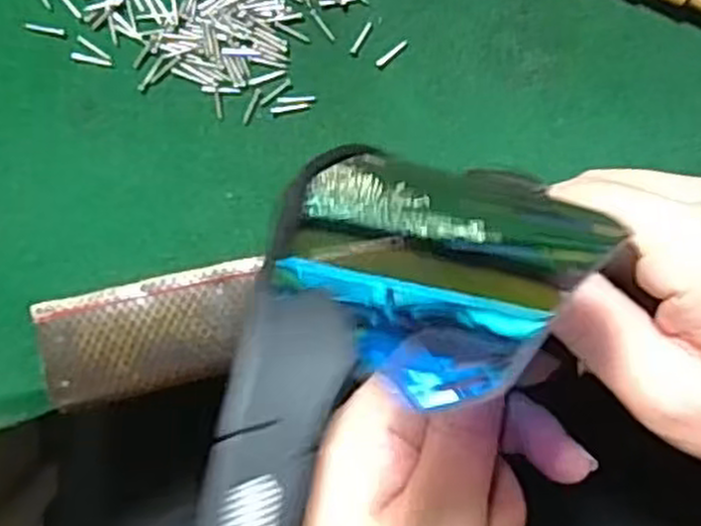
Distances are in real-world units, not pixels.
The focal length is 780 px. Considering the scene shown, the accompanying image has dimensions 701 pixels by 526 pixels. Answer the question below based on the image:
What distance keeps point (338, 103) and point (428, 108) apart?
2.9 cm

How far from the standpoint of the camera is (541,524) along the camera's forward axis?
37.8cm

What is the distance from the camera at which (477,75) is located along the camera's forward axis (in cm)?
24.6

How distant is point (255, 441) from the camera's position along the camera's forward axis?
10.2 cm

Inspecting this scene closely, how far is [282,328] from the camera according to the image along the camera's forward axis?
0.107 m

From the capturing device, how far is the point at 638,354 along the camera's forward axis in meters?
0.185

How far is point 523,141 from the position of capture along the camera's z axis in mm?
251

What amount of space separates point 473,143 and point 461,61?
27 mm

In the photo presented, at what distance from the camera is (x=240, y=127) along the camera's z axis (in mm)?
253

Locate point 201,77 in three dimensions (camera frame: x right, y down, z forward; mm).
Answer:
(-46, -60, 249)

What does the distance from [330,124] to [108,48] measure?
73 mm

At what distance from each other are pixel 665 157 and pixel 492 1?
79 mm

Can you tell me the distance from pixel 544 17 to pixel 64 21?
5.99 inches

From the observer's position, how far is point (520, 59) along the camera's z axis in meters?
0.245

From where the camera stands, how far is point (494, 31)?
0.244 m

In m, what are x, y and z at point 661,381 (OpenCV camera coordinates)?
(0.073, 0.027, 0.181)

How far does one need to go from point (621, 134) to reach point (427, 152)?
0.066 metres

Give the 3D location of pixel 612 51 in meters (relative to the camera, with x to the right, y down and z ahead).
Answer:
(0.087, -0.070, 0.243)
